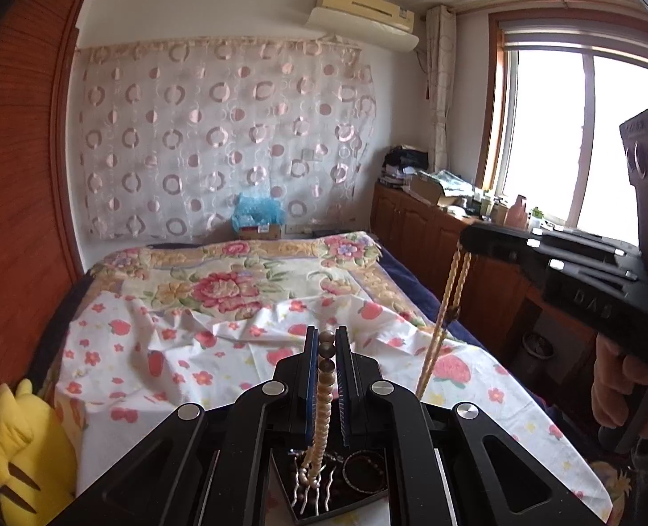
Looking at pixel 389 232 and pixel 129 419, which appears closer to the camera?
pixel 129 419

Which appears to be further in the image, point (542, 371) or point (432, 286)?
point (432, 286)

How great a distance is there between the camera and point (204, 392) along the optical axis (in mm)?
571

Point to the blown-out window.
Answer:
(582, 142)

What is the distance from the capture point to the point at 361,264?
4.334ft

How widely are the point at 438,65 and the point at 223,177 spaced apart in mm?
1850

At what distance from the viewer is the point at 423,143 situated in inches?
80.88

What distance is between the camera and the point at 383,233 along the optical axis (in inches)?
87.54

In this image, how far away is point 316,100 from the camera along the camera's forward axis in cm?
174.6

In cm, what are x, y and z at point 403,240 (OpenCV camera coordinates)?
(59.1, -17.1, 199.3)

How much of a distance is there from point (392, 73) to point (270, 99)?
103.9 centimetres

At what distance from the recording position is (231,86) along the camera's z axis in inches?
59.14

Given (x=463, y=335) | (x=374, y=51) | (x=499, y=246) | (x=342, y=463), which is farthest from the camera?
(x=374, y=51)

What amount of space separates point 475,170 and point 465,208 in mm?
364

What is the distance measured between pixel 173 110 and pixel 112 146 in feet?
1.674

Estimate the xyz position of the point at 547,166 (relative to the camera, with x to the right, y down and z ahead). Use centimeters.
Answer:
(147.1, -64.6, 127.7)

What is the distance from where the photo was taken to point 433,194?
1657 millimetres

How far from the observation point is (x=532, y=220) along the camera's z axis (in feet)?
4.185
